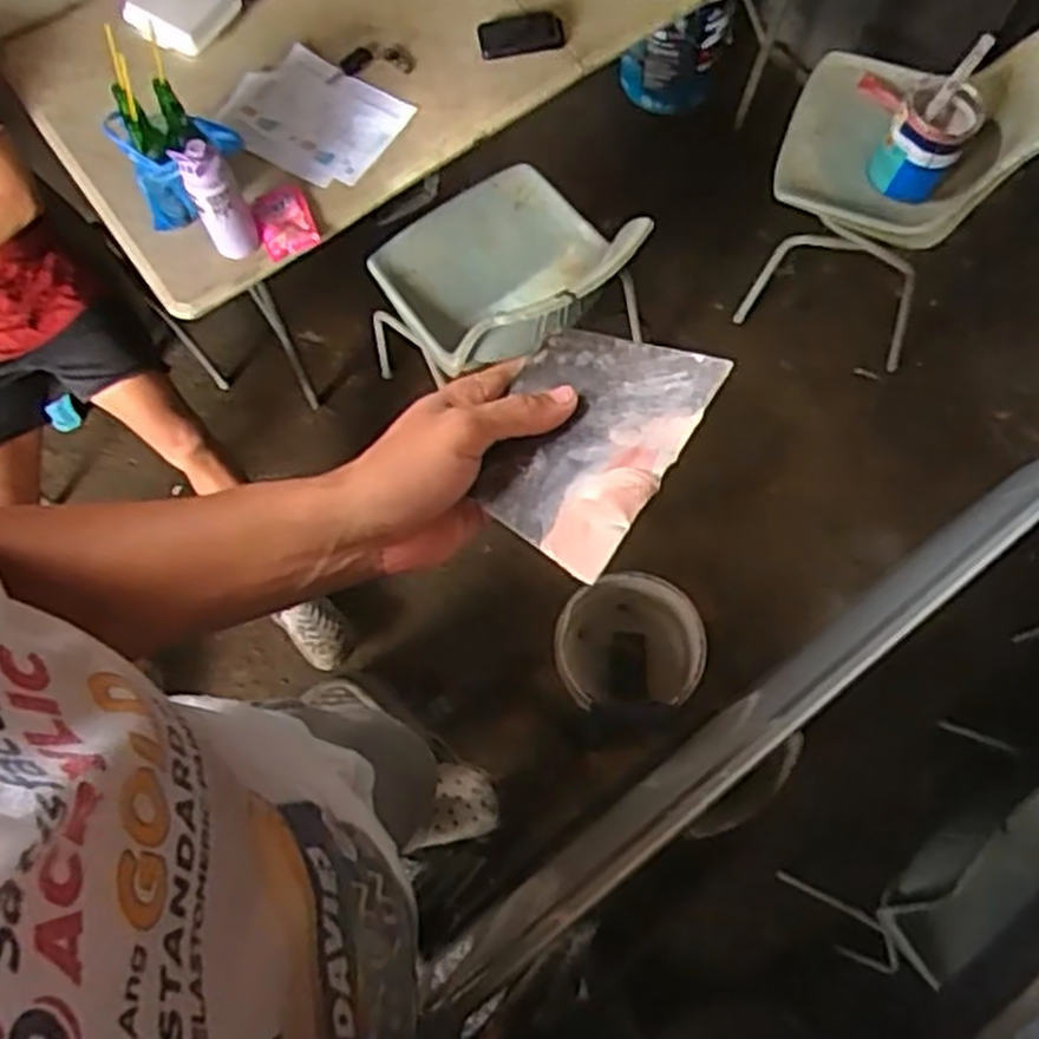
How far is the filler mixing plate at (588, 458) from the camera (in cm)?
47.3
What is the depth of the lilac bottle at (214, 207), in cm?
156.5
